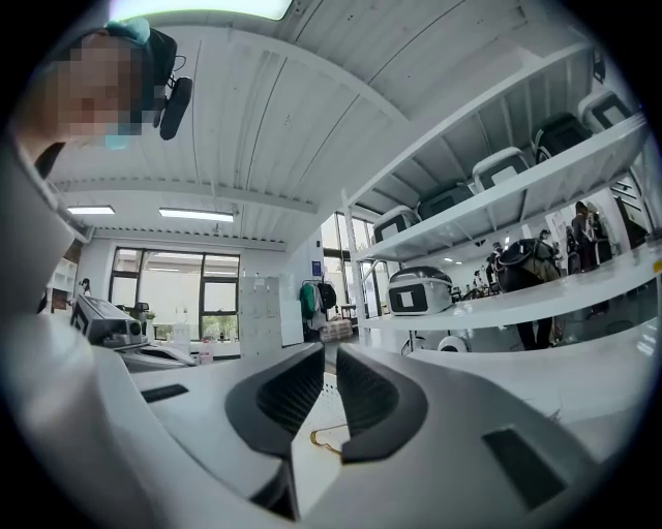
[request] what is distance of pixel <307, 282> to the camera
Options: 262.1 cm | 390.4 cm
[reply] 390.4 cm
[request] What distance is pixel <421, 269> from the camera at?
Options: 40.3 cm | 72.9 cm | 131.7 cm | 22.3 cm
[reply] 72.9 cm
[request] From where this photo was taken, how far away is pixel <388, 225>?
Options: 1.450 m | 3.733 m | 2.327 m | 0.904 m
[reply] 0.904 m
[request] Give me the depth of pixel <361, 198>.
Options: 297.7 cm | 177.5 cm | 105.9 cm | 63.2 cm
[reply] 105.9 cm
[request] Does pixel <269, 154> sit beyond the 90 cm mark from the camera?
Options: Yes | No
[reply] Yes
